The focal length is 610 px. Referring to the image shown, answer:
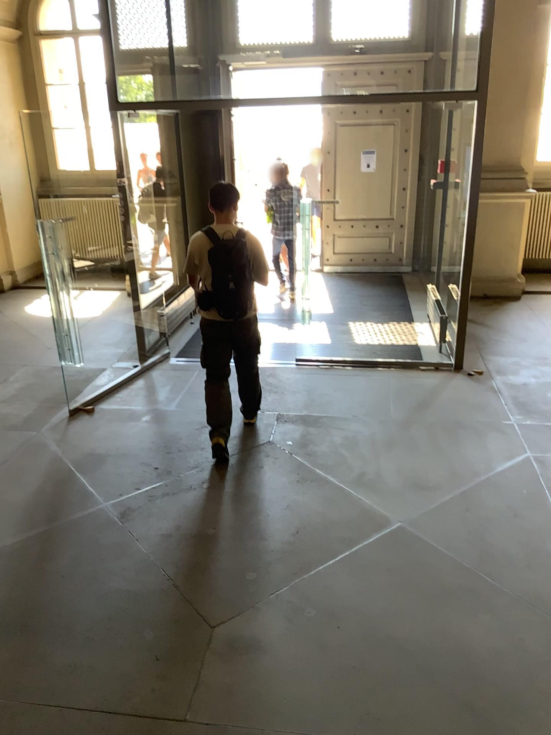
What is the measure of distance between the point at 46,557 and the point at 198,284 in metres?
1.86

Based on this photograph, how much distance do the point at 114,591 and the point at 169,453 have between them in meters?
1.34

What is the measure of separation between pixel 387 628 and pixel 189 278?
2412mm

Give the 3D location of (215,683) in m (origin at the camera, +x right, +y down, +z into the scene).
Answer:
(-0.24, 1.32, 2.49)

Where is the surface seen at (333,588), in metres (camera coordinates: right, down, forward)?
(0.28, 1.11, 2.98)

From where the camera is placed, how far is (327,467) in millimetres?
4031

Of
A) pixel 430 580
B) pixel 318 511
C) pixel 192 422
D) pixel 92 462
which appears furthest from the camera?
pixel 192 422

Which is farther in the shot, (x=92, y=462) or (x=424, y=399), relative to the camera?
(x=424, y=399)

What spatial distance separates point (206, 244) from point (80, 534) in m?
1.88

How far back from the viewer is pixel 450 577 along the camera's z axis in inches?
119

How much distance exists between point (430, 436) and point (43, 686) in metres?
2.89

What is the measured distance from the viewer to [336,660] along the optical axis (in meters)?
2.59

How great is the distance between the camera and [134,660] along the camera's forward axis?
8.56ft

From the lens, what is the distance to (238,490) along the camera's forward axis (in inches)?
150

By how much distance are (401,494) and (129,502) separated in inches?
65.0

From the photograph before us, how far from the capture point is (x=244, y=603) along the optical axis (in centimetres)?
290

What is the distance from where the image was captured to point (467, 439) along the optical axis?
4.33 metres

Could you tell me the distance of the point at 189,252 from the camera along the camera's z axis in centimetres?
402

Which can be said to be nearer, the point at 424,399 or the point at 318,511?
the point at 318,511

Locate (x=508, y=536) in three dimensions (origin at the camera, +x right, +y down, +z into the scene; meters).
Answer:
(1.26, 0.96, 3.31)

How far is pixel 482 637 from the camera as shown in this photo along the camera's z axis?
2682mm

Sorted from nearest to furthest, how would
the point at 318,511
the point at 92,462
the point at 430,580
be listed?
1. the point at 430,580
2. the point at 318,511
3. the point at 92,462
